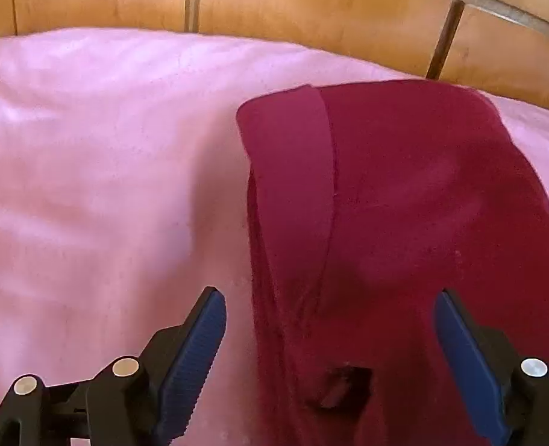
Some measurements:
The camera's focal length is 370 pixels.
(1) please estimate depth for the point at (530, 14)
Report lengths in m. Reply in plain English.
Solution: 0.416 meters, roughly.
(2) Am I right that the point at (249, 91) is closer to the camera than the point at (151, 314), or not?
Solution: no
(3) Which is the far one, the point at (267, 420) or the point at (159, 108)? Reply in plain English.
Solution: Probably the point at (159, 108).
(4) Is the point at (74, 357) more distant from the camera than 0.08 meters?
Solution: yes
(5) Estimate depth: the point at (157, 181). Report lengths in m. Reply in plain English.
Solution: 0.291 meters or so.
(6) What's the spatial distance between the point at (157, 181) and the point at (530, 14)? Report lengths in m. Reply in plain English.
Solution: Looks like 0.588 meters.
